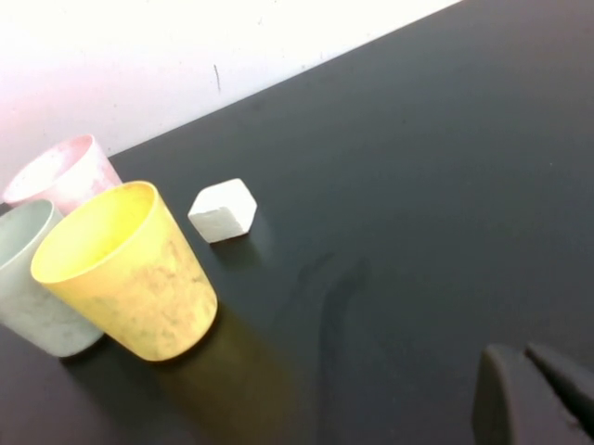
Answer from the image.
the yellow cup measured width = 6 cm
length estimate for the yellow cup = 9 cm
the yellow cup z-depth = 24 cm
